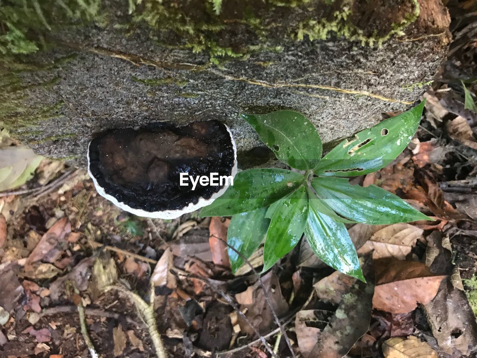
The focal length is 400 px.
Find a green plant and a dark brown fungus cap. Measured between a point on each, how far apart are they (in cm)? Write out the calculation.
Green plant: pixel (315, 190), depth: about 35.1 cm
Dark brown fungus cap: pixel (161, 166), depth: about 31.1 cm
Difference in the image plane: about 13.0 cm
Depth difference = 35.1 - 31.1 = 4.0 cm
Straight-line distance = sqrt(difference in the image plane^2 + depth difference^2) = sqrt(13.0^2 + 4.0^2) = 13.6 cm
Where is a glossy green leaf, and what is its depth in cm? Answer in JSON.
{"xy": [365, 202], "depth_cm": 33.8}
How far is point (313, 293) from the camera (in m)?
0.45
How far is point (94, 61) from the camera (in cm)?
25.7
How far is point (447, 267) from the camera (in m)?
0.44
